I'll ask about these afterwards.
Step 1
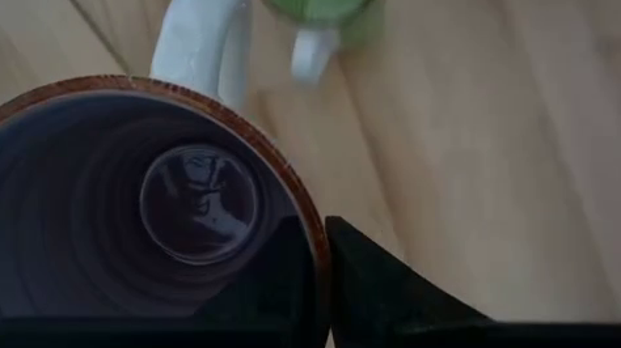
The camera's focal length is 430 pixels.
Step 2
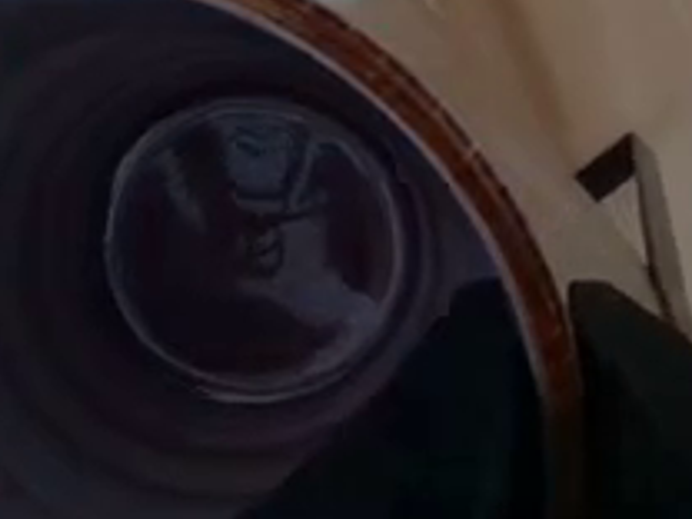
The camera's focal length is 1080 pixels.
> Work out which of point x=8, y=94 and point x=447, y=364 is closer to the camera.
point x=447, y=364
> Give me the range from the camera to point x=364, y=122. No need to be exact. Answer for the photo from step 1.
roughly 36 centimetres
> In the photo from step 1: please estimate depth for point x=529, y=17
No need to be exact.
roughly 34 centimetres
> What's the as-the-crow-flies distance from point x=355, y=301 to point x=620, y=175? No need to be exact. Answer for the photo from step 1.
roughly 33 centimetres
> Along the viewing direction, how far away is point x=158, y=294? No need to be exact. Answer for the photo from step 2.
roughly 16 centimetres
